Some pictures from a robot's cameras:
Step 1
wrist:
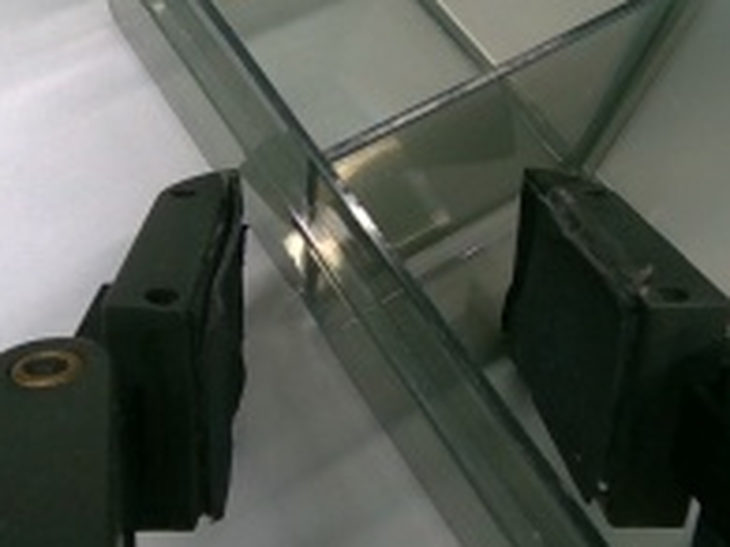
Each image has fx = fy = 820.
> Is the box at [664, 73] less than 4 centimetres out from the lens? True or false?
False
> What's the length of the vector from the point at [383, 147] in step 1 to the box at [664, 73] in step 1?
4.1 centimetres
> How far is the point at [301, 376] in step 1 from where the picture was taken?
10.9 centimetres
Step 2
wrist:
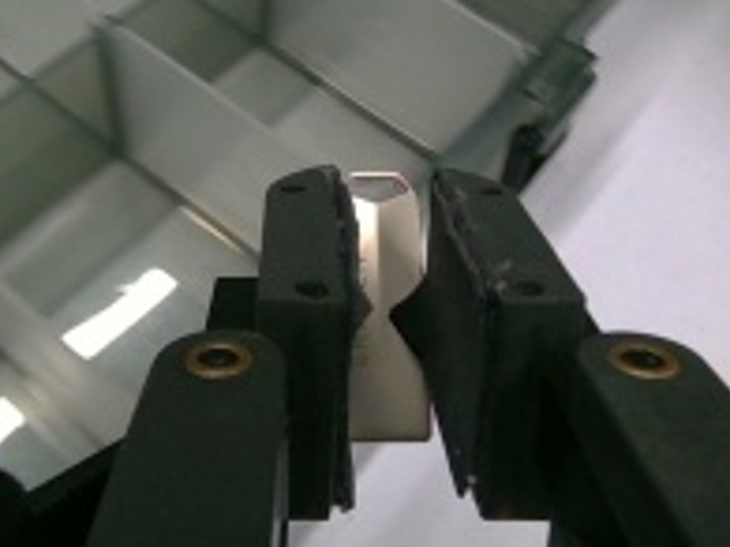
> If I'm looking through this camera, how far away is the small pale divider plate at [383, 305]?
9.8 centimetres
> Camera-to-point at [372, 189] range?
10.5 centimetres
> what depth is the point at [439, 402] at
9.2 centimetres
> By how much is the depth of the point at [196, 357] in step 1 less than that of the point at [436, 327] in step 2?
2.3 centimetres
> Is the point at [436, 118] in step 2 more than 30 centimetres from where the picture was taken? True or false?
False
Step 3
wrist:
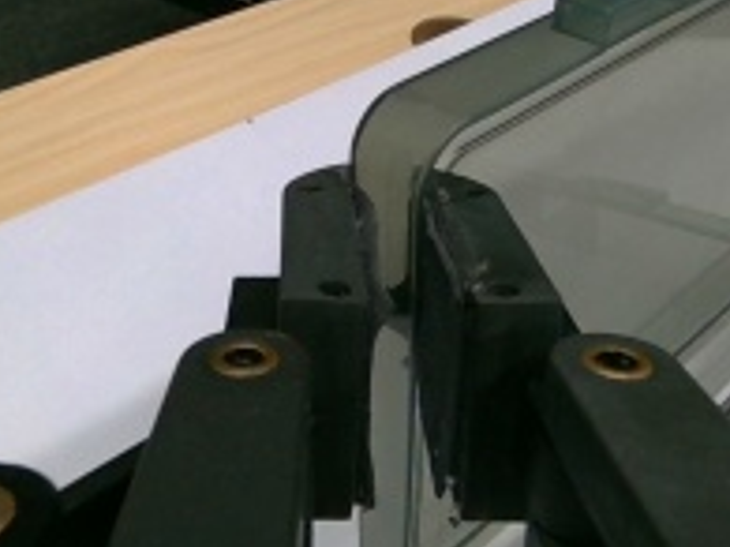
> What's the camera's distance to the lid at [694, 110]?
17.4 centimetres
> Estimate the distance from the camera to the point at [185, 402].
6.8 centimetres
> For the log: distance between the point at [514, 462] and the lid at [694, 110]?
11.8 centimetres
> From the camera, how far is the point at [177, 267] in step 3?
28.6 centimetres
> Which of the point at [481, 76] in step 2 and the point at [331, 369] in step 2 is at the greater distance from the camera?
The point at [481, 76] in step 2
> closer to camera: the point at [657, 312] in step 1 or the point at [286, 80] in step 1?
The point at [657, 312] in step 1
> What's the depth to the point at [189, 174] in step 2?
16.7 centimetres
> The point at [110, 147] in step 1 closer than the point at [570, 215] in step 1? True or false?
False
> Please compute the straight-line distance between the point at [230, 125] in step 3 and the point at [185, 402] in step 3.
31.8 centimetres
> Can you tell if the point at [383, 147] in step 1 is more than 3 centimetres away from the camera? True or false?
True
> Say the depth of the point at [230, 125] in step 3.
37.2 centimetres
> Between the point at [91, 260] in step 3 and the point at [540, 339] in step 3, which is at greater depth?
The point at [91, 260] in step 3
